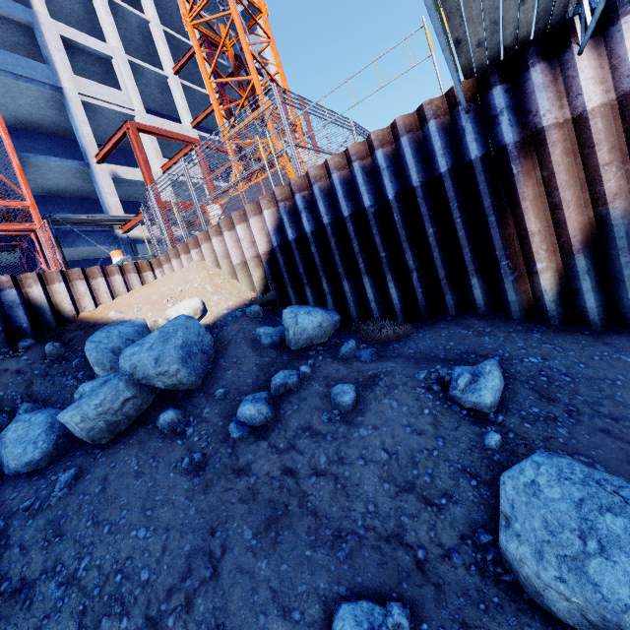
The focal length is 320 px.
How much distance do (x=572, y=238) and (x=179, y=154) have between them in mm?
21245

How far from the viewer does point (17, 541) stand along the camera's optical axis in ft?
12.0

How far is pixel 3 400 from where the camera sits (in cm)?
630

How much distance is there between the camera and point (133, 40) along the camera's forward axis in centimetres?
2408

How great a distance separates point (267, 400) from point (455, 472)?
261 cm

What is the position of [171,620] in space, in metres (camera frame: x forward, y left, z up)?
(2.81, 1.28, -2.73)

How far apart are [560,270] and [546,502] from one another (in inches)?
166

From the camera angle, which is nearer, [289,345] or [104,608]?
[104,608]

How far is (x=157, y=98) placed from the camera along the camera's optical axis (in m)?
25.2

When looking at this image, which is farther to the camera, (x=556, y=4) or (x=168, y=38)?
(x=168, y=38)

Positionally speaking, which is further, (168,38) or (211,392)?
(168,38)

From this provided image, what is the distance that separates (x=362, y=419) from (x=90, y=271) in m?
8.98

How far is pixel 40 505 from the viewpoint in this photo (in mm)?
4039

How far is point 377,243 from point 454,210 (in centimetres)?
152

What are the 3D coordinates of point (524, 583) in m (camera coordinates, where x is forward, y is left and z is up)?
(2.48, -1.65, -2.11)

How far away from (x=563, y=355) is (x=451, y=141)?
3.94 metres

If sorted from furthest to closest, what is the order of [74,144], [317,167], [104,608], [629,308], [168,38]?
[168,38] → [74,144] → [317,167] → [629,308] → [104,608]

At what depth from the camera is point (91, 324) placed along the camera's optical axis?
825 cm

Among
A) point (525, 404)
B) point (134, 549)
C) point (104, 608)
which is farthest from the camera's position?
point (525, 404)

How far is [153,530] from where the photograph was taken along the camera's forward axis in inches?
136

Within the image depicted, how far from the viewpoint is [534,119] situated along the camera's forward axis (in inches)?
191

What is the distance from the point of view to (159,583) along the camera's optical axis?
305 cm

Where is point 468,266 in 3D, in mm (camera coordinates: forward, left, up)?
(5711, -2775, 883)
